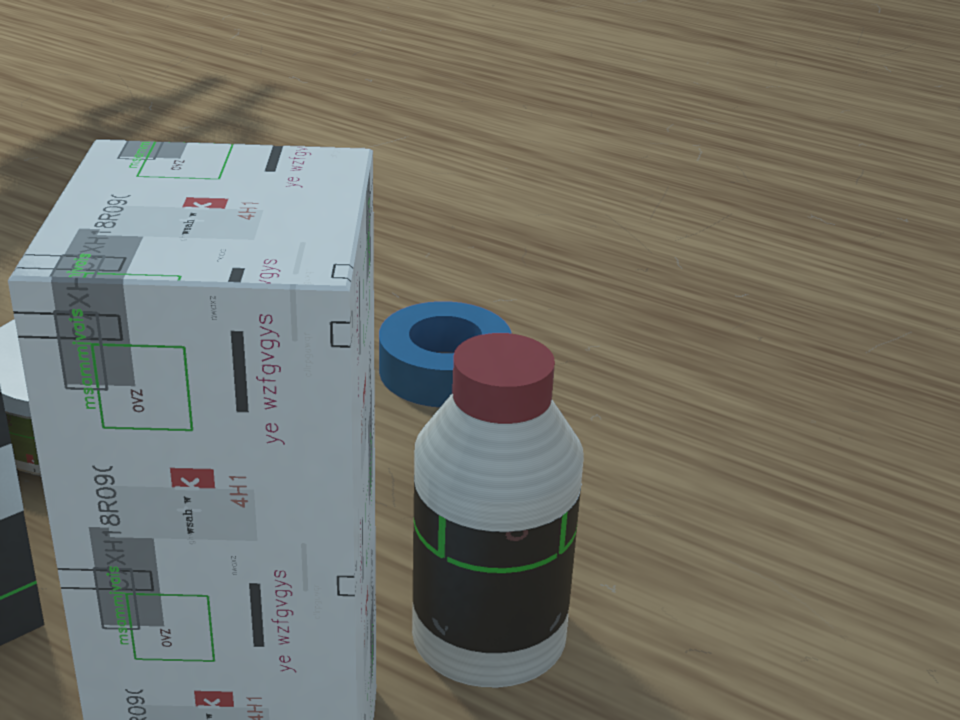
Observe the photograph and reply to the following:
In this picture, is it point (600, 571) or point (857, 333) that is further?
point (857, 333)

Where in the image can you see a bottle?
[495,517]

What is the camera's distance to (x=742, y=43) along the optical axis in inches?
38.78

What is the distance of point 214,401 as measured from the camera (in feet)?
0.918

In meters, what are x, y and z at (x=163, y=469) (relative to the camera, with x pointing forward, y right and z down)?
(0.289, -0.069, 0.024)

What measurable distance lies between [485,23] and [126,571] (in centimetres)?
76.6

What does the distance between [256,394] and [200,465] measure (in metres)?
0.023

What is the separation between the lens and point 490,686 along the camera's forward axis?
0.427 m

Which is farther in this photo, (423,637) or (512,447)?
(423,637)

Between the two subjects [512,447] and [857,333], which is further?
[857,333]

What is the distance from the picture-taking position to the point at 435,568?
0.410 m

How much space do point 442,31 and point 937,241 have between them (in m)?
0.424

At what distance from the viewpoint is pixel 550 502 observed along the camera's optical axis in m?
0.393

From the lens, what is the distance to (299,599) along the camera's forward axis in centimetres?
30.9

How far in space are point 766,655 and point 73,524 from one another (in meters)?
0.246

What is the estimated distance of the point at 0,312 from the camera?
615 millimetres

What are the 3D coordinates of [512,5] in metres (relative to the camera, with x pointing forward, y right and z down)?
(1.043, 0.026, -0.279)

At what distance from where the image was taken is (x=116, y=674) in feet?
1.056
